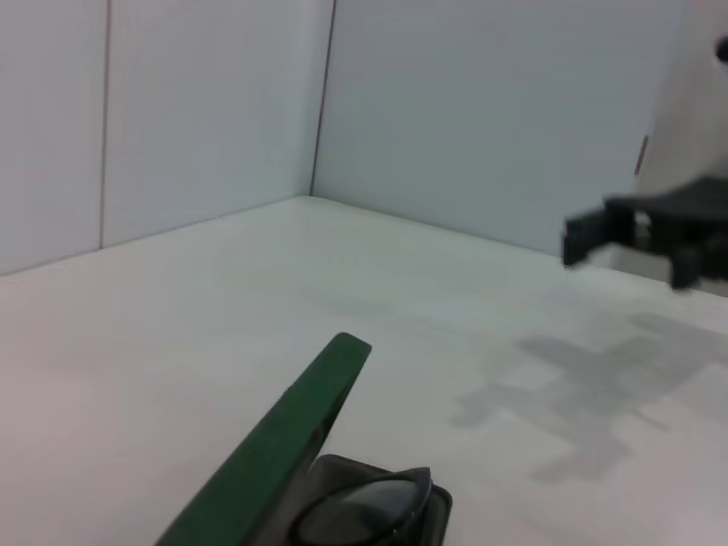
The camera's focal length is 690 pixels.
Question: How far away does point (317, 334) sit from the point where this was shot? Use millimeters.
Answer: 494

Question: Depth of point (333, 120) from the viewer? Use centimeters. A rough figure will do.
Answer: 89

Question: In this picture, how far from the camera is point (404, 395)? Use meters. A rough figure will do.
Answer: 0.43

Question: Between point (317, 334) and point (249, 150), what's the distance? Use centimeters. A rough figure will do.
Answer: 33

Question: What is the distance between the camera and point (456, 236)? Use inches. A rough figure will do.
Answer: 33

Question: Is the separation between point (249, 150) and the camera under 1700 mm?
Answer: Yes

